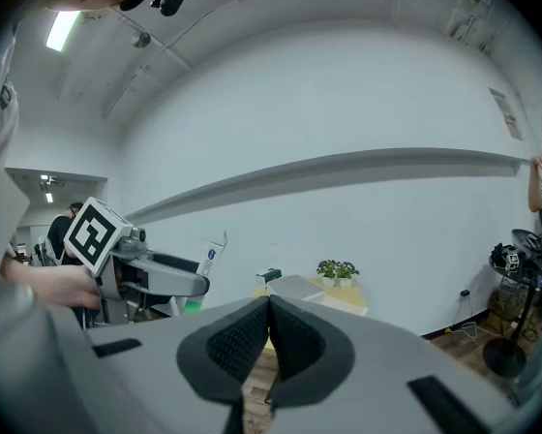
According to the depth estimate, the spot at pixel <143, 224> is 1.61 m from the camera.
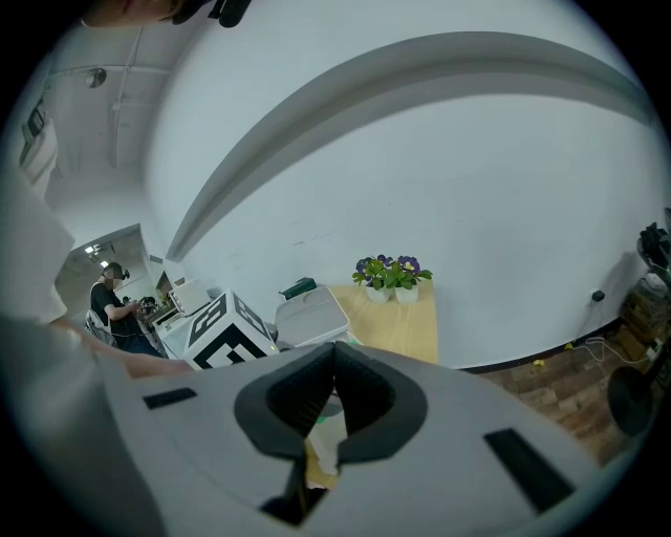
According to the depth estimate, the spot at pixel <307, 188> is 0.61 m from the camera.
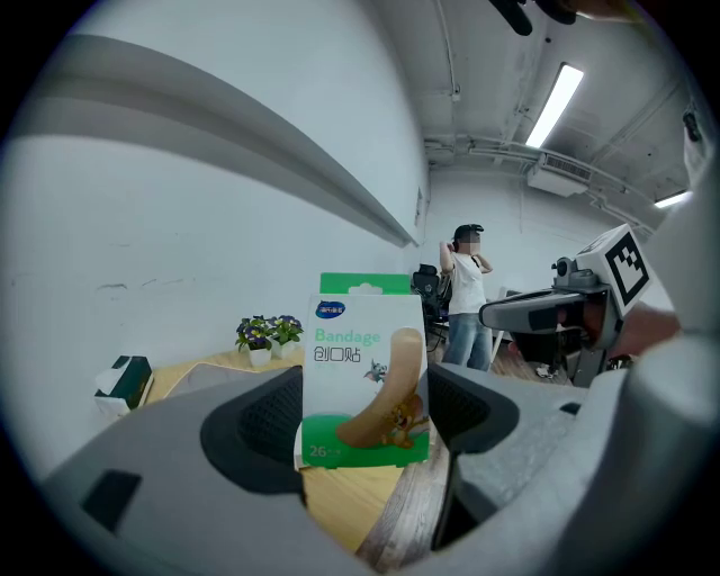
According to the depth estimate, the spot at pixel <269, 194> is 0.53 m from the camera.
